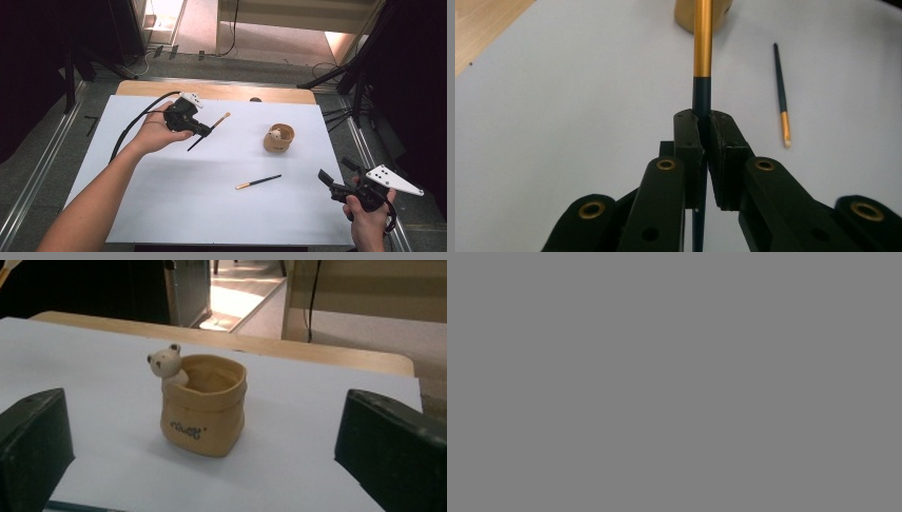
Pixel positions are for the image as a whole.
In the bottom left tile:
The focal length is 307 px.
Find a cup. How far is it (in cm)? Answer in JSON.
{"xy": [204, 407], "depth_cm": 26.2}
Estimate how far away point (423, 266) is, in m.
1.203
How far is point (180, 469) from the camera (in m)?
0.293
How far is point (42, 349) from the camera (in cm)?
54.1
